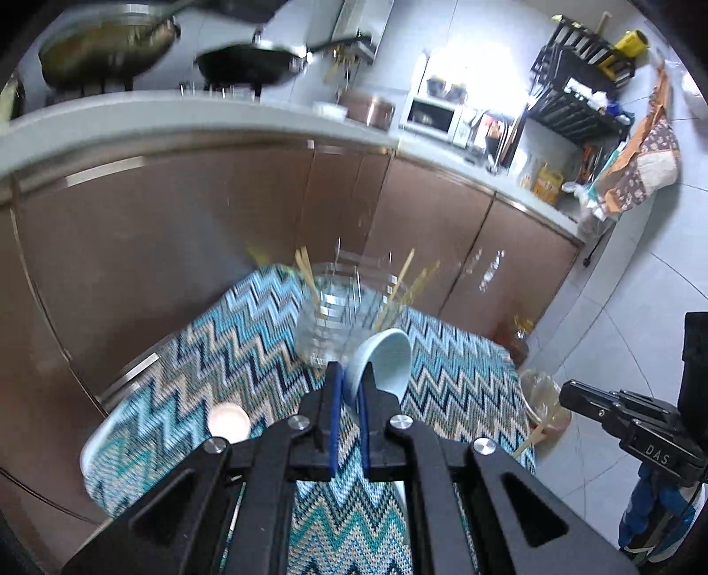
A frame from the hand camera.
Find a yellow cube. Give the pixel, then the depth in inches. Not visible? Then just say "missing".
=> missing
Is the spot at pixel (561, 197) further back in the scene than the zigzag mat at (248, 336)? Not visible? Then just say "missing".
=> yes
What is the distance between the camera and the spot at pixel (456, 90) in inches?
=> 44.4 in
The spot at pixel (286, 371) from the spot at pixel (157, 452), distance in inches?
=> 8.5 in
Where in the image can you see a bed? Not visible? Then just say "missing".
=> missing
